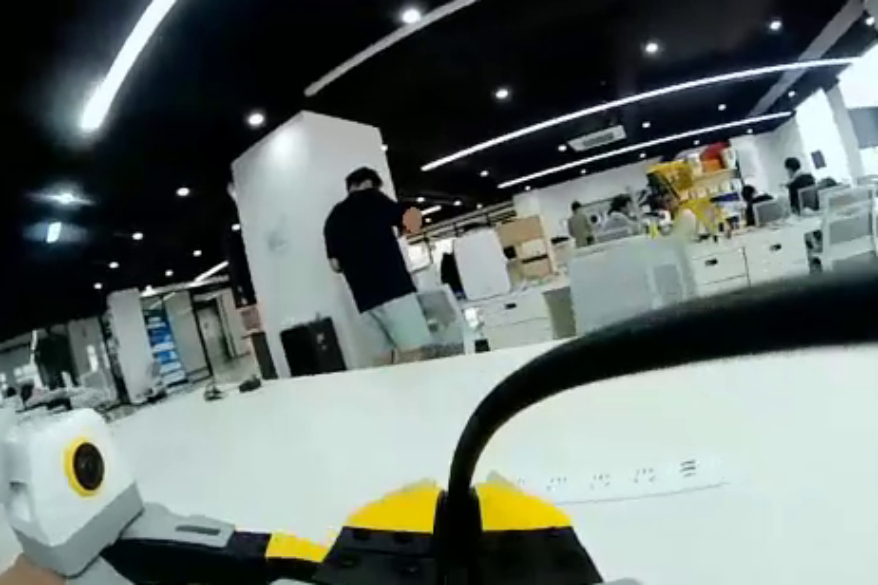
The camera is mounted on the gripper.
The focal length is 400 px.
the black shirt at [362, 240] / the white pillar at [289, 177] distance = 3.4 feet
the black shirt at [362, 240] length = 2.3 feet
